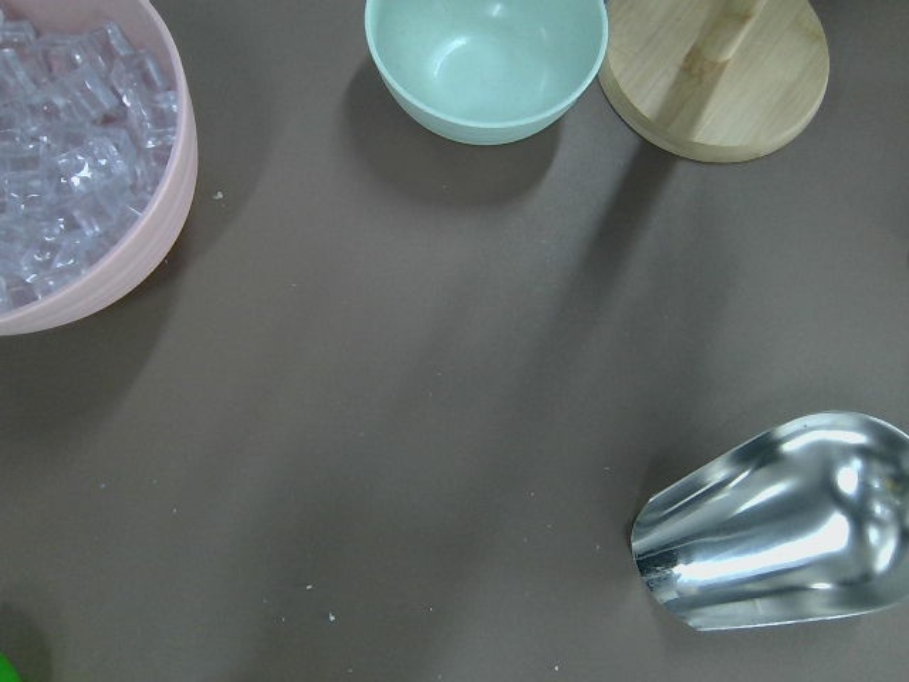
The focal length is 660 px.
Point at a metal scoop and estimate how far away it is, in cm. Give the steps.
Pixel: (781, 527)
Endpoints: (763, 434), (782, 623)
Size in pixels = √((782 − 763)² + (623 − 434)²) = 190 px
Real size ≈ 9.4 cm
Depth = focal length × real size / size in pixels = 660 × 9.4 / 190 = 32.7 cm
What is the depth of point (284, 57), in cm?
41.6
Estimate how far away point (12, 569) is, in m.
0.34
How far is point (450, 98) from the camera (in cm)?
40.6
